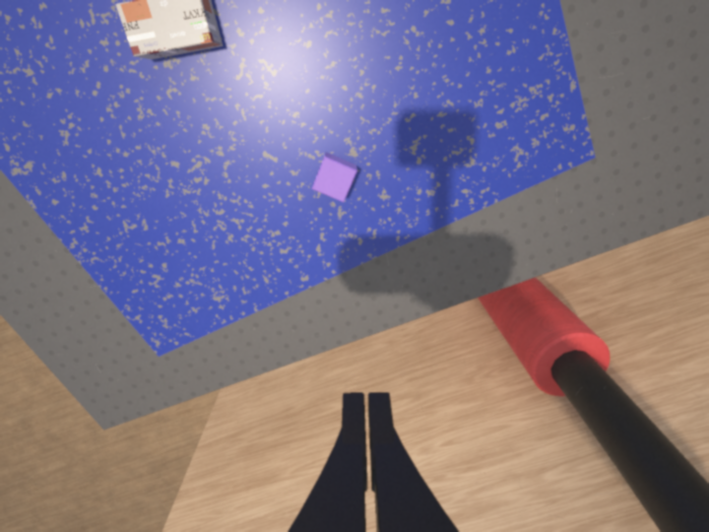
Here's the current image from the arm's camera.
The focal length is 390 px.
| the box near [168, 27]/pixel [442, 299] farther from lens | pixel [442, 299] |
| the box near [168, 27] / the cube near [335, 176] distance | 17 cm |
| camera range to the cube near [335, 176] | 35 cm |
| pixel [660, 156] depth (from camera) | 38 cm |
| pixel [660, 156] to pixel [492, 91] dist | 18 cm |
